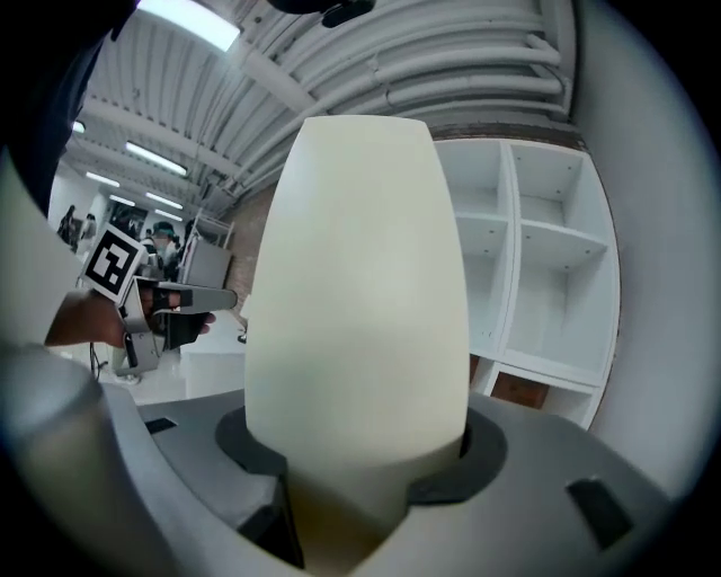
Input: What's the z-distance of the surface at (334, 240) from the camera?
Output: 5.6 centimetres
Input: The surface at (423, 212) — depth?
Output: 5.7 centimetres
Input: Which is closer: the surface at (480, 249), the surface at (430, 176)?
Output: the surface at (430, 176)
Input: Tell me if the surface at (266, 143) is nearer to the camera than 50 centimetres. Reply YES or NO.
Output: NO
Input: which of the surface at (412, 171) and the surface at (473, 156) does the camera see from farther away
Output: the surface at (473, 156)
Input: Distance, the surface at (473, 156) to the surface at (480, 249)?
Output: 34.7 centimetres
